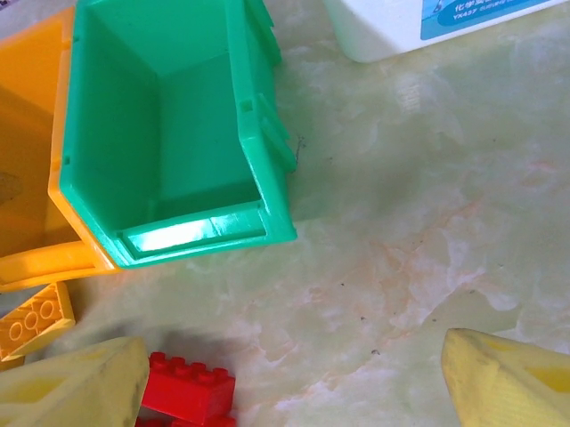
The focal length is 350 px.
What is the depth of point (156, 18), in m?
0.244
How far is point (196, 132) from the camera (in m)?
0.270
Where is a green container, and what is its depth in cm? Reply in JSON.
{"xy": [170, 133], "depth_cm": 27.8}
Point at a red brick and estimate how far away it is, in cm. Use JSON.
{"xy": [188, 387], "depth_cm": 19.3}
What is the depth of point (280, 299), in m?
0.219
